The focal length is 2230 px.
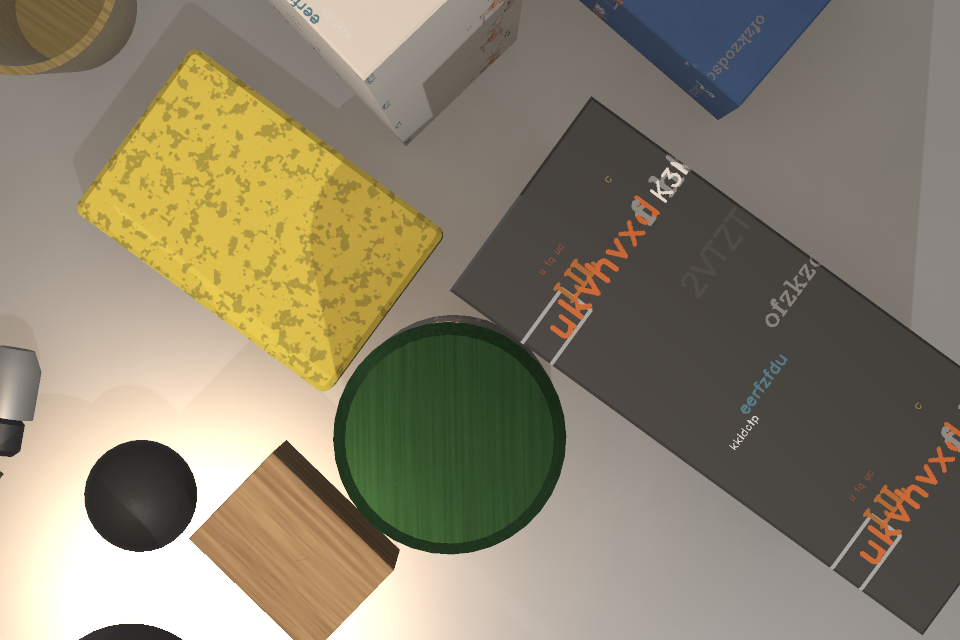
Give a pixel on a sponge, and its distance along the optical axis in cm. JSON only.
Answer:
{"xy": [259, 220], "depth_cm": 78.9}

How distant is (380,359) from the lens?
705mm

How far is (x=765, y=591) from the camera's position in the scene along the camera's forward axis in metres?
0.816

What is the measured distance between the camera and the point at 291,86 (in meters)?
0.812

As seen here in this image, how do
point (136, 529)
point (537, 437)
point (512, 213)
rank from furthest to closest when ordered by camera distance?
1. point (136, 529)
2. point (537, 437)
3. point (512, 213)

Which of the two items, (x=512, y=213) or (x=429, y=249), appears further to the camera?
(x=429, y=249)

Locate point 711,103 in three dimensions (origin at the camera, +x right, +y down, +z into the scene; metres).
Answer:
(0.082, -0.076, 0.786)

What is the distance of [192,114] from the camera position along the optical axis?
2.585 feet

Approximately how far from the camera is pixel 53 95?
81.2cm

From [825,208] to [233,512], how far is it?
241mm

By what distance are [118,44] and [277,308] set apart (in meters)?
0.109

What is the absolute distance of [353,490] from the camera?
0.707 meters

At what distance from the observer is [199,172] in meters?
0.788

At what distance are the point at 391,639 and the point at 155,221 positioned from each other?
175 mm

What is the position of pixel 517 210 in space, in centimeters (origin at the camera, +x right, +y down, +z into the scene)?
(1.0, -2.9, 59.1)

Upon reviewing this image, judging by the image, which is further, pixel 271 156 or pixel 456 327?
pixel 271 156

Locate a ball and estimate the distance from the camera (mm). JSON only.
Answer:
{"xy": [140, 495], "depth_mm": 776}

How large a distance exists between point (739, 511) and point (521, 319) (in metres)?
0.250

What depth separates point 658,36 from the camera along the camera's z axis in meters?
0.742
